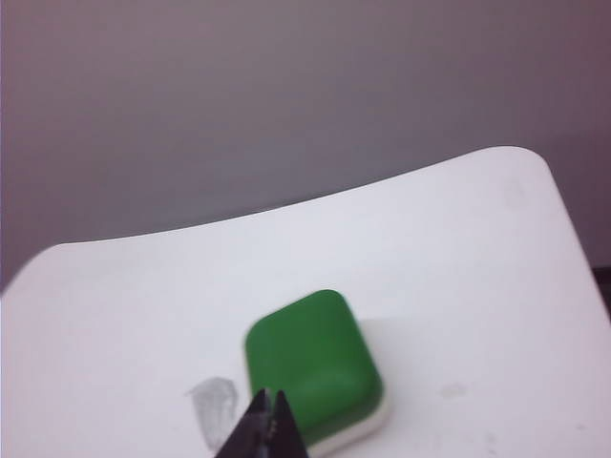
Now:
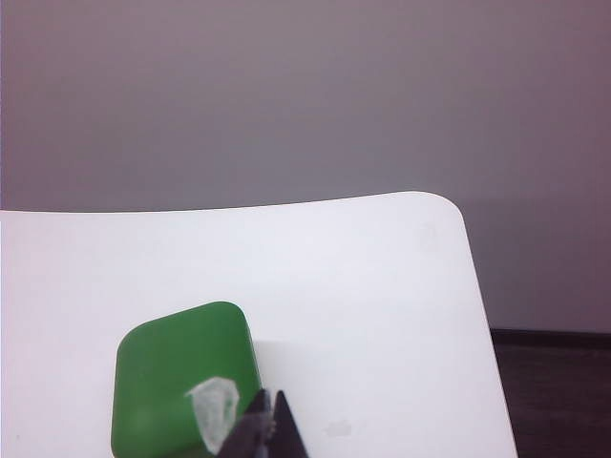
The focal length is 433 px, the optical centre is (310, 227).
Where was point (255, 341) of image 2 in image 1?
[361, 320]
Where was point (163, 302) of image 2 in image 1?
[271, 298]
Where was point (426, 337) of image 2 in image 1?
[527, 294]
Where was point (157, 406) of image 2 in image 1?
[287, 389]
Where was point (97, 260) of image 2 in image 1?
[207, 269]
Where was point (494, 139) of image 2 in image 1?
[572, 71]
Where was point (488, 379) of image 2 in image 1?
[599, 326]
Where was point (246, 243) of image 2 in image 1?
[333, 231]
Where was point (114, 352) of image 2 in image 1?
[238, 347]
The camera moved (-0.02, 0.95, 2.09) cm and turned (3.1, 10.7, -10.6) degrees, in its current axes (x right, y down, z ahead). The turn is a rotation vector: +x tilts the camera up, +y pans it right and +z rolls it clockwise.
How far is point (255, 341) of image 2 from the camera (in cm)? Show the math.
Match in image 1: (361, 320)
Lens distortion: small
With the camera's turn undone = (361, 320) rotated by (-3.1, -10.7, 10.6) degrees = (260, 345)
Shift in x = 260 - 255 = 5 px, too small to triangulate
Depth by eye ~ 34.9 cm
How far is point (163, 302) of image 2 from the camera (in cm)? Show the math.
Match in image 1: (271, 298)
Lens distortion: small
With the camera's turn undone = (271, 298) rotated by (-3.1, -10.7, 10.6) degrees = (171, 309)
Shift in x = 171 - 163 = 8 px, too small to triangulate
Depth by eye ~ 39.3 cm
